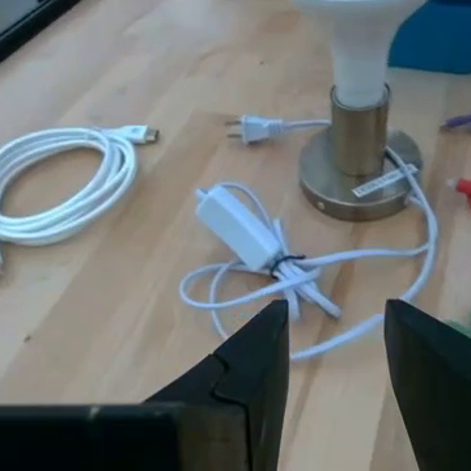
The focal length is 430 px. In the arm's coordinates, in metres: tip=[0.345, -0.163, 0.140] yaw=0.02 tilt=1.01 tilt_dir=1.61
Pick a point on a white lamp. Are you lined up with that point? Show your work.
White lamp: pixel (360, 131)
Where the gripper would land if lowered straight down: (324, 446)
Offset right in the picture ≈ 0.032 m
Offset up in the picture ≈ 0.184 m
Picture right, in the arm's axes = (cos(yaw), sin(yaw)) = (cos(0.02), sin(0.02)) = (1.000, 0.020)
Picture up, in the arm's axes = (-sin(yaw), cos(yaw)) = (-0.020, 1.000)
Move = offset right × picture right + offset up × picture up = 0.032 × (1.000, 0.020) + 0.184 × (-0.020, 1.000) = (0.028, 0.185) m
New position = tip + move = (0.345, -0.163) + (0.028, 0.185) = (0.373, 0.022) m
Length of the move = √(0.028² + 0.185²) = 0.187 m
Lined up (within 0.02 m)? 0.187 ≥ 0.02, so no
